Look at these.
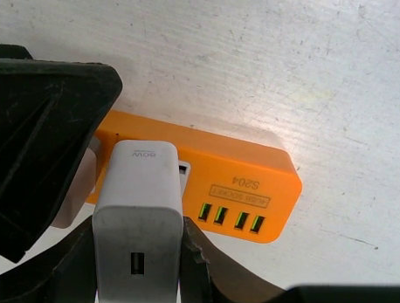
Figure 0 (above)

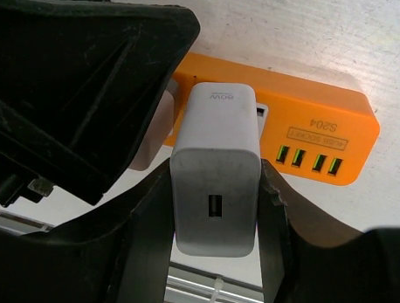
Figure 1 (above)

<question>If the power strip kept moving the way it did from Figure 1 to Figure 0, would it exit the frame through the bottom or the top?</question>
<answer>The bottom.</answer>
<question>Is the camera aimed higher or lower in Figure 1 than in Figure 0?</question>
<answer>Lower.</answer>
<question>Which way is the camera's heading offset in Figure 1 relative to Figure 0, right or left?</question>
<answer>Left.</answer>
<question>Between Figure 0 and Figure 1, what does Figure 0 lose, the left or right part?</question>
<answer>Left.</answer>
